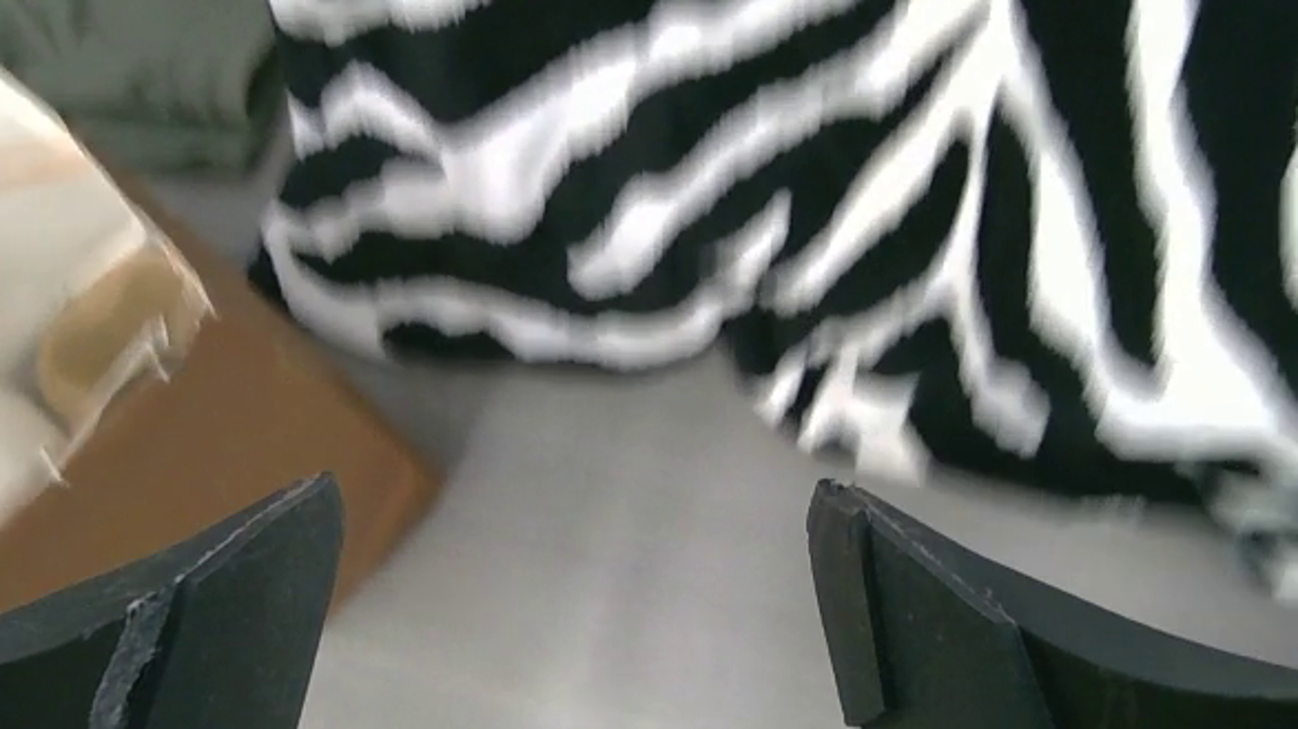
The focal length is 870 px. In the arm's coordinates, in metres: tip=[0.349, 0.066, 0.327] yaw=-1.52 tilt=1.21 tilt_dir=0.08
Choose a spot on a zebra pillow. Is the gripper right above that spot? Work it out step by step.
Zebra pillow: at (931, 138)
Going straight down, the gripper lands at: (631, 632)
Error right in the picture ≈ 0.120 m
Error up in the picture ≈ 0.165 m
Picture right, in the arm's axes = (cos(yaw), sin(yaw)) = (cos(-1.52), sin(-1.52)) = (0.051, -0.999)
Picture up, in the arm's axes = (-sin(yaw), cos(yaw)) = (0.999, 0.051)
Move = error right * picture right + error up * picture up = 0.120 * (0.051, -0.999) + 0.165 * (0.999, 0.051) = (0.171, -0.111) m
Goal = tip + move = (0.349, 0.066) + (0.171, -0.111) = (0.520, -0.045) m
Length of the move = sqrt(0.171^2 + (-0.111)^2) = 0.204 m
Lined up (within 0.02 m)? 0.204 >= 0.02, so no
